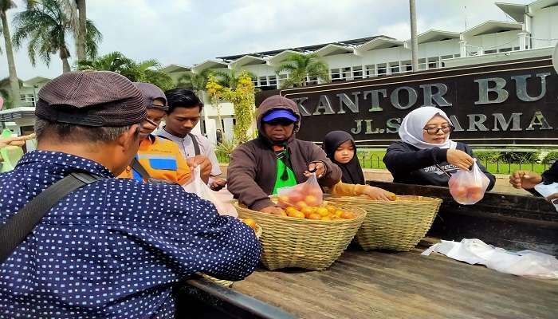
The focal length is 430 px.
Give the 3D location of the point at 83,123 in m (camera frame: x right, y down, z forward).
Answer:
(-0.49, -0.09, 1.08)

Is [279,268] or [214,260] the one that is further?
[279,268]

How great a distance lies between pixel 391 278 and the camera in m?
2.21

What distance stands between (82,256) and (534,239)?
2520 mm

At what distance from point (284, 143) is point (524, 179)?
4.82ft

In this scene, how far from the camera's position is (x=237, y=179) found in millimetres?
2504

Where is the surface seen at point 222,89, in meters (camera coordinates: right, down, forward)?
(-1.91, -2.37, 14.74)

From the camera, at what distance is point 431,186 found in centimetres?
297

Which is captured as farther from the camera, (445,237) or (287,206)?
(445,237)

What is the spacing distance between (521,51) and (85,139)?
14458 millimetres

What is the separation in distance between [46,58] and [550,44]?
84.2 ft

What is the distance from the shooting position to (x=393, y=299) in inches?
76.5

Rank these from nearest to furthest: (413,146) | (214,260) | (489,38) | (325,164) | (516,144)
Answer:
(214,260) → (325,164) → (413,146) → (516,144) → (489,38)

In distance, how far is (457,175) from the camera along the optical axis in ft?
8.60

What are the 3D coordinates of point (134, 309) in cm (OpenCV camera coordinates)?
(-35, 36, 104)

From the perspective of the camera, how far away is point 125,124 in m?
1.13

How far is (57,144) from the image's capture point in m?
1.10

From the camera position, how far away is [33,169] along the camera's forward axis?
1.04 m

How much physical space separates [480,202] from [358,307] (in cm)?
141

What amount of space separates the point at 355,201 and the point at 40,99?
1.86 m

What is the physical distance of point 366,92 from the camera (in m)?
9.25

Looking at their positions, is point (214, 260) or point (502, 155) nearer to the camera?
point (214, 260)

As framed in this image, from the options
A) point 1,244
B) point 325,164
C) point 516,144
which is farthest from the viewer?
point 516,144
